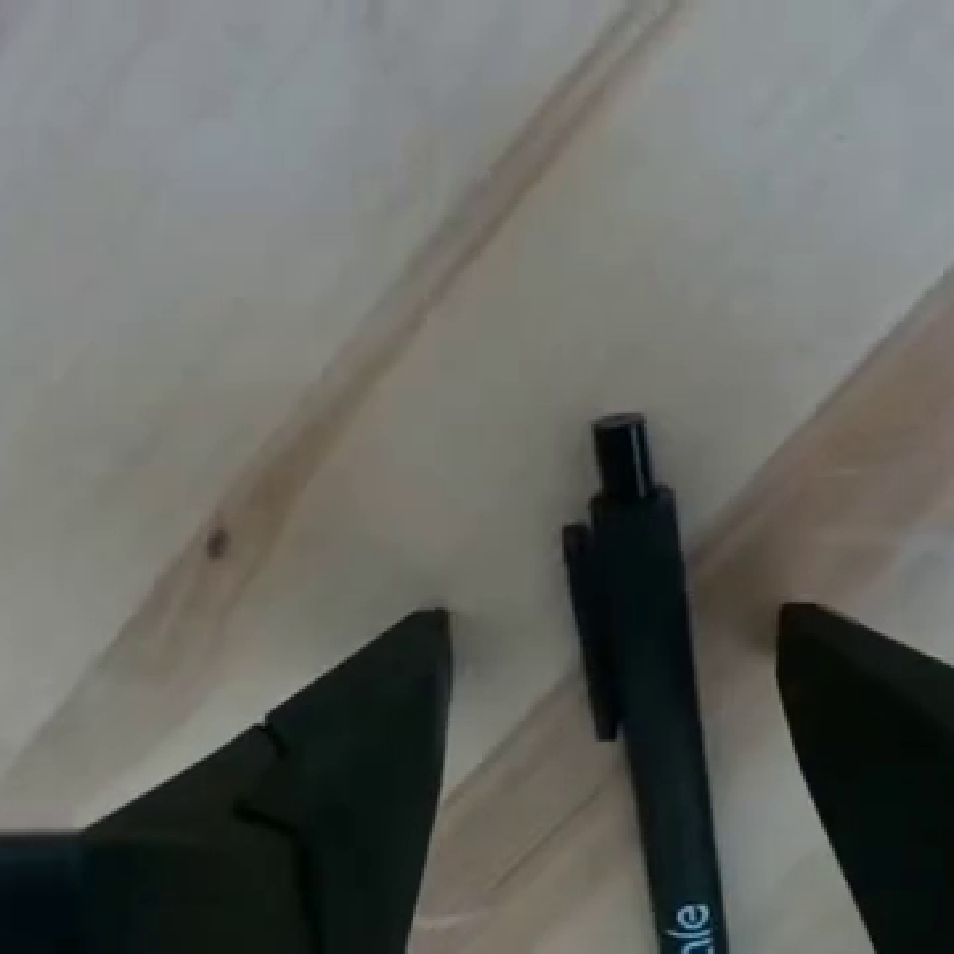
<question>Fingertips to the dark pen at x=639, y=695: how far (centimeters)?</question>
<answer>1.1 centimeters</answer>
